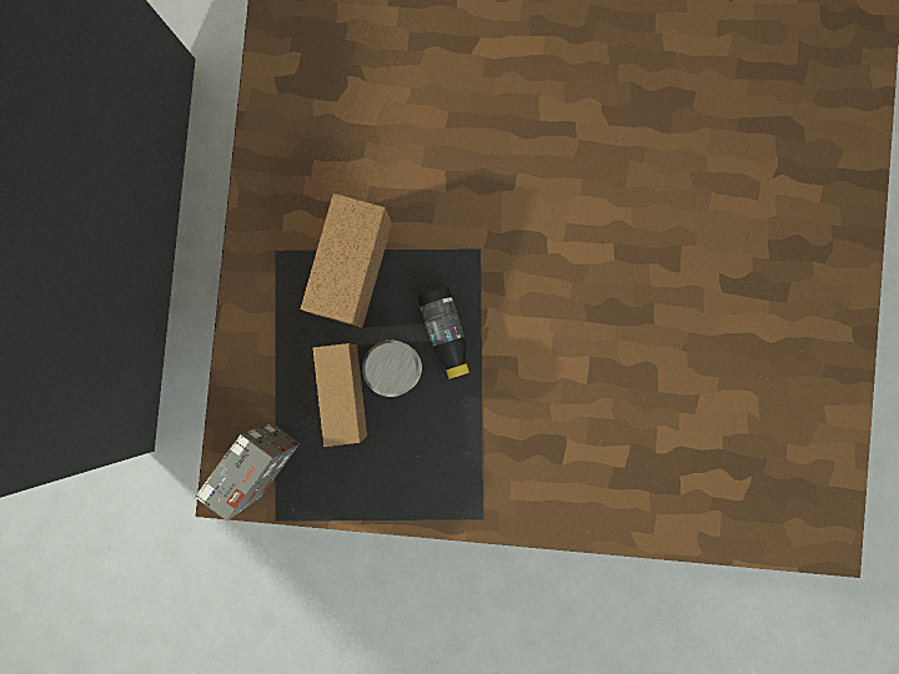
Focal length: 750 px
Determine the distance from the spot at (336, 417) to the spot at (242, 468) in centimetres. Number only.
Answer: 13.9
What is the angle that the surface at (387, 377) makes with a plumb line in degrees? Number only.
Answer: 90
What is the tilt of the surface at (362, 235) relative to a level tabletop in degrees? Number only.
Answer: 0
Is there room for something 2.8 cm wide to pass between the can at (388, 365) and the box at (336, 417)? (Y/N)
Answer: N
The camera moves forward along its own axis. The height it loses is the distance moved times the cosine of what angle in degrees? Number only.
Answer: 2
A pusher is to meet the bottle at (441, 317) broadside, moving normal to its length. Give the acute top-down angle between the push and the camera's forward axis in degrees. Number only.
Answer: 73
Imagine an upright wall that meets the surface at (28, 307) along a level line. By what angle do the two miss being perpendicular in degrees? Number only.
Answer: 90
